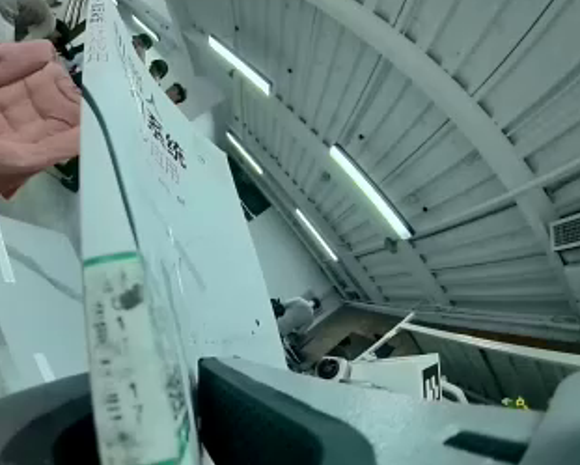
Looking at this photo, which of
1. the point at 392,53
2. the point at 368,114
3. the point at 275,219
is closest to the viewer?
the point at 392,53

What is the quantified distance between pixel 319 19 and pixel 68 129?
244.1 centimetres

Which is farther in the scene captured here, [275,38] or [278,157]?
[278,157]

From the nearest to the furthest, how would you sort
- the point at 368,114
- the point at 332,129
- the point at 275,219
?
the point at 368,114, the point at 332,129, the point at 275,219

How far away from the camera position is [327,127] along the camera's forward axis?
3.619 m

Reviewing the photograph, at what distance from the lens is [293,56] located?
9.933ft

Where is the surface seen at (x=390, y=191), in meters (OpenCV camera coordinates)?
(1.189, -0.465, 3.477)

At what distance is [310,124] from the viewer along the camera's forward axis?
3865 mm

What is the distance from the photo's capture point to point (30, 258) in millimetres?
603

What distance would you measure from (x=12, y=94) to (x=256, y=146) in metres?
5.116

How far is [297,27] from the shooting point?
8.585ft

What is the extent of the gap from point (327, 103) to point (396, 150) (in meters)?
0.961

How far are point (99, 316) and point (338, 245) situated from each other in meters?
5.790

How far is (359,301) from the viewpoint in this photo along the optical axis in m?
6.157

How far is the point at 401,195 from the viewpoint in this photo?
3.340m

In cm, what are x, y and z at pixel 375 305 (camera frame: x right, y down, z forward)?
(160.8, 131.1, 543.3)

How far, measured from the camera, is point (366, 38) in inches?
78.09

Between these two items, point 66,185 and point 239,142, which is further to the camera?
point 239,142

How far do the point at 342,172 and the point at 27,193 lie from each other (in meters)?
3.699

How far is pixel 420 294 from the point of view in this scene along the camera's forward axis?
4403 mm

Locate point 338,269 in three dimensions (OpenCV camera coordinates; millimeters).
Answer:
(1009, 762, 6142)

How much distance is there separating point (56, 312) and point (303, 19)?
3100 millimetres

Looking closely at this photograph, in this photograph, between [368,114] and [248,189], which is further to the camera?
[248,189]
